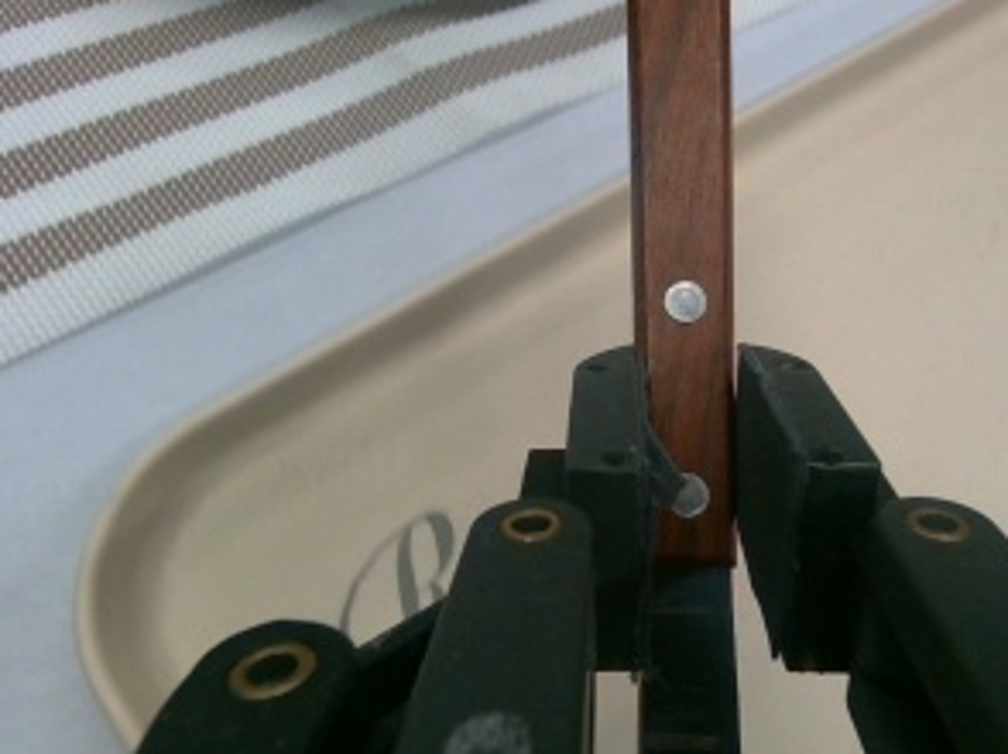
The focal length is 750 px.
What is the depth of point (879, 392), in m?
0.179
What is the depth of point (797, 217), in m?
0.195
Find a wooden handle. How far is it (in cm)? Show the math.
Position in the image: (680, 241)
Endpoints: (636, 278), (732, 276)
Apparent span = √((732 − 636)² + (278 − 276)²) = 96 px
Real span ≈ 1.3 cm
Depth = focal length × real span / apparent span = 750 × 1.3 / 96 = 10.2 cm
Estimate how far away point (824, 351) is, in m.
0.181
